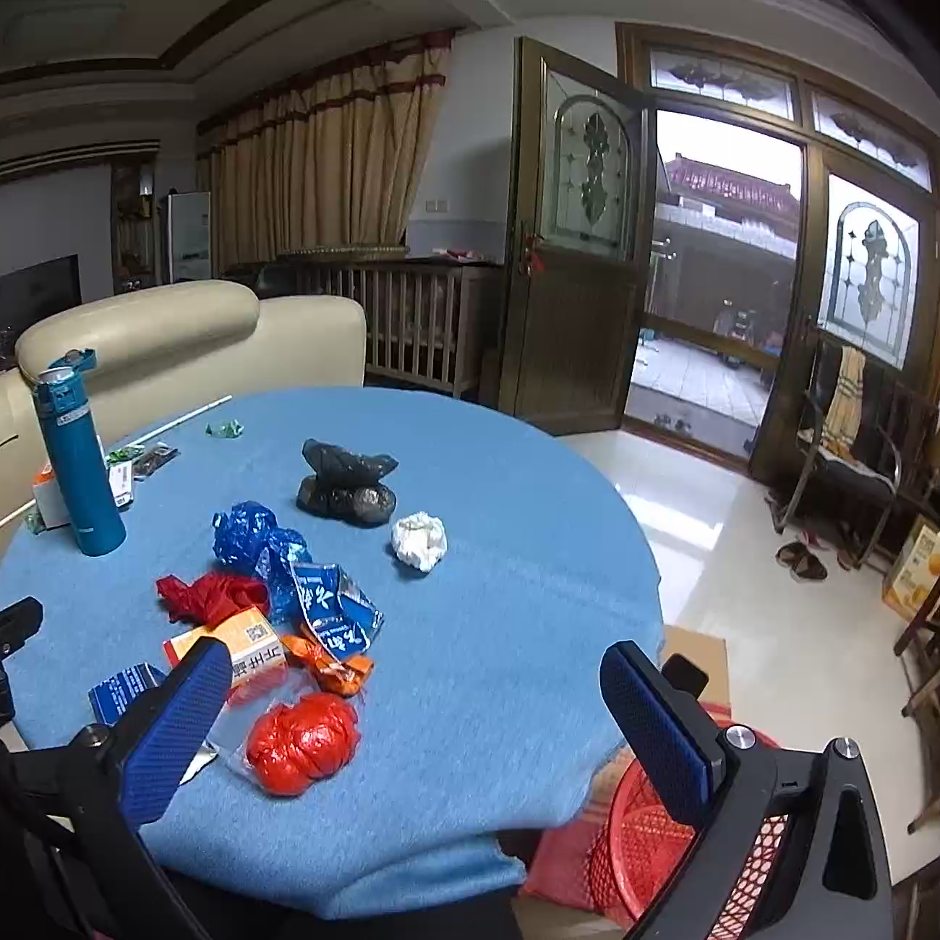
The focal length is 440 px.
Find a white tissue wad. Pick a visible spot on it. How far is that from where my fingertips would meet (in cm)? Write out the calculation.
Where the fingertips would meet: pixel (414, 629), depth ≈ 12.9 cm
White tissue wad: pixel (419, 542), depth ≈ 42.9 cm
Forward = object depth - fingertip depth = 42.9 - 12.9 = 30.0 cm
Right of the fingertips ≈ 0.7 cm
Down from the fingertips ≈ -0.3 cm
Distance = sqrt(forward^2 + right^2 + down^2) = sqrt(30.0^2 + 0.7^2 + (-0.3)^2) = 30.0 cm
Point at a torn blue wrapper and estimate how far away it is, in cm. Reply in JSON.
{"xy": [334, 612], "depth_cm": 34.6}
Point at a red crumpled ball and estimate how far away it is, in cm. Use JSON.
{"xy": [300, 740], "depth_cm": 23.7}
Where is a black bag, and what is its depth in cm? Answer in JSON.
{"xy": [343, 481], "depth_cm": 48.0}
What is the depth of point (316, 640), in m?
0.328
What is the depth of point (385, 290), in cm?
232.4
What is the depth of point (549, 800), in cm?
24.1
